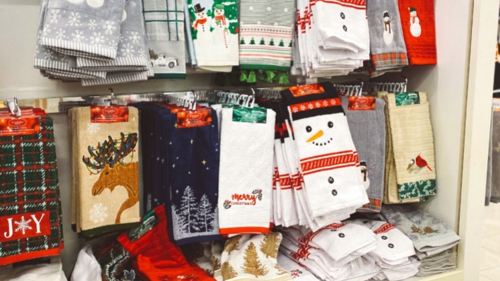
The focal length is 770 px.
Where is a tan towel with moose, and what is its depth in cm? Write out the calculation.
Position in the image: (104, 169)
Edge pixels: (104, 108), (104, 232)
Span in pixels = 232 - 108 = 124 px
Real span ≈ 29.2 cm
Depth = focal length × real span / span in pixels = 770 × 29.2 / 124 = 181.3 cm
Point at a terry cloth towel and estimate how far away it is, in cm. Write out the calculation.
Position in the image: (23, 191)
Edge pixels: (6, 112), (28, 259)
Span in pixels = √((28 - 6)² + (259 - 112)²) = 149 px
Real span ≈ 32.8 cm
Depth = focal length × real span / span in pixels = 770 × 32.8 / 149 = 169.5 cm
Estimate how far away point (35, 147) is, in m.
1.71
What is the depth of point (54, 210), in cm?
174.0
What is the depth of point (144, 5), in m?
1.81
